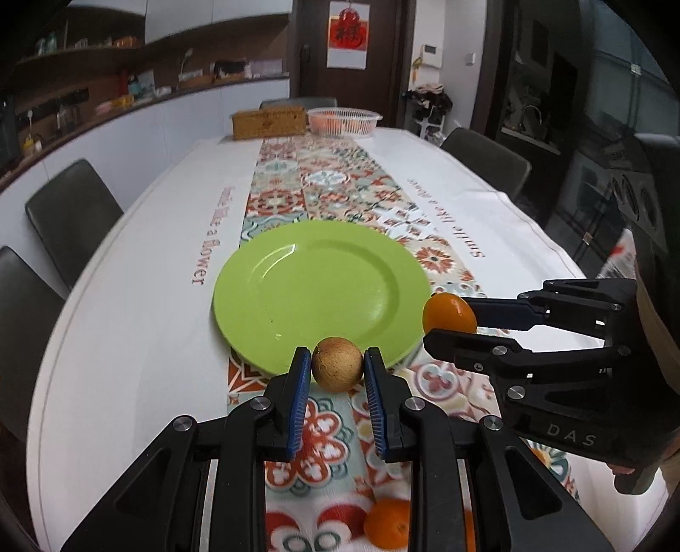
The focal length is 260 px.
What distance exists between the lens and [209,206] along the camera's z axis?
40.8 centimetres

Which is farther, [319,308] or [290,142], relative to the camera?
[290,142]

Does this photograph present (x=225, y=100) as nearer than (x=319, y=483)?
No

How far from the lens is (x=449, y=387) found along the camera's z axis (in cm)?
20.2

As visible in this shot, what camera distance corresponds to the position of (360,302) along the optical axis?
0.262 metres

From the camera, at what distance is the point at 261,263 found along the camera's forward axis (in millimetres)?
285

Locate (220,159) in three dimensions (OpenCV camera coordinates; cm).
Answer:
(-32.1, -35.8, 60.7)

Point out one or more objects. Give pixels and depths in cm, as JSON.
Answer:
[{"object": "round brown fruit", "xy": [336, 370], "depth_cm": 11.2}, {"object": "patterned table runner", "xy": [335, 190], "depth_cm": 45.3}, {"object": "orange", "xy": [449, 315], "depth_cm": 13.7}]

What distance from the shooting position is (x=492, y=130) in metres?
1.386

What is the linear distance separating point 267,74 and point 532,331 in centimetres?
207.8

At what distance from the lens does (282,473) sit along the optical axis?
15.0cm

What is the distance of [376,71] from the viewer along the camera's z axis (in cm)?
165.1

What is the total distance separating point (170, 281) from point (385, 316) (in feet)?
0.844

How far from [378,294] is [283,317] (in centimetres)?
10.0

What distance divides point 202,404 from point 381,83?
8.186ft

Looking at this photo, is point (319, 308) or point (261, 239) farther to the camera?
point (261, 239)

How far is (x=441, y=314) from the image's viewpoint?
13.9 cm

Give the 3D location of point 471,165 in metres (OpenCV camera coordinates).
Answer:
(0.401, -0.367, 0.645)
